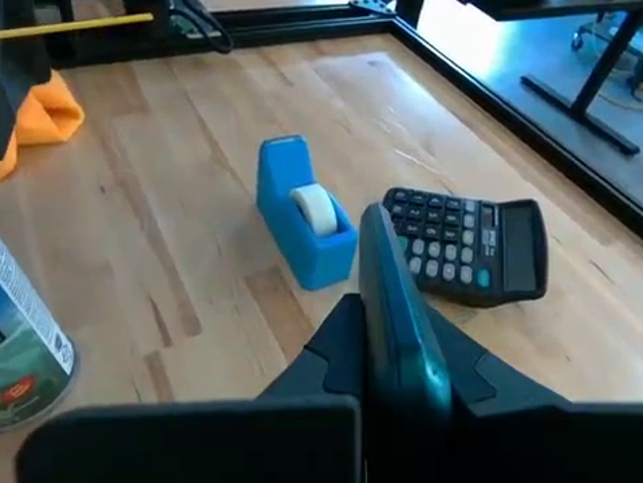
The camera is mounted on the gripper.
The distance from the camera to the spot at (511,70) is 2557 millimeters.
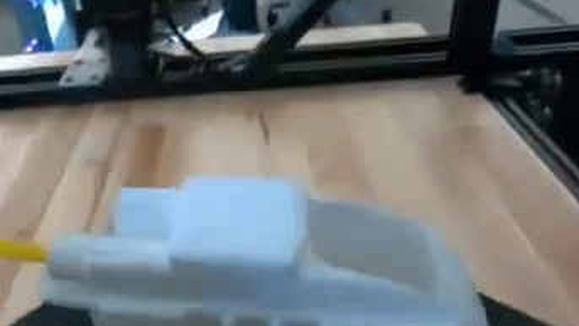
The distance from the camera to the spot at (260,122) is 559 millimeters.
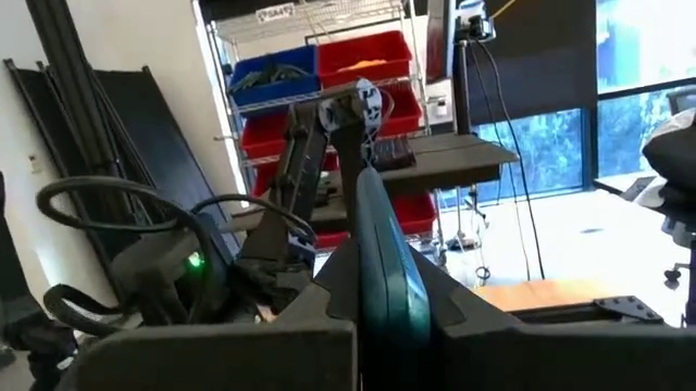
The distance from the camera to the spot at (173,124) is 2920 millimeters.
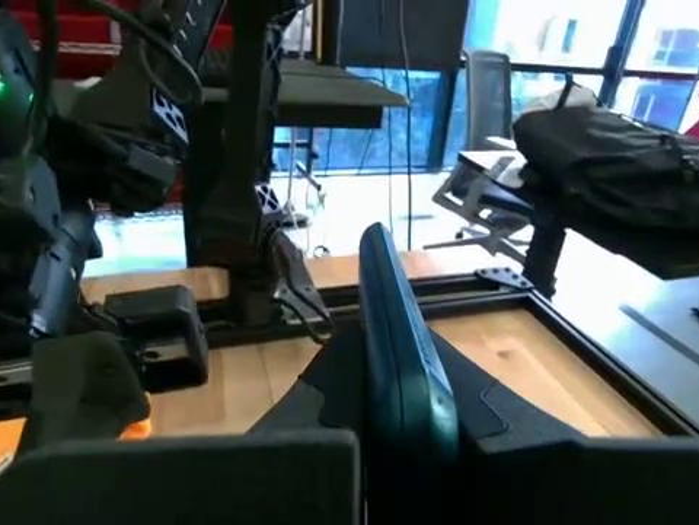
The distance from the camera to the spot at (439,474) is 62 millimeters.
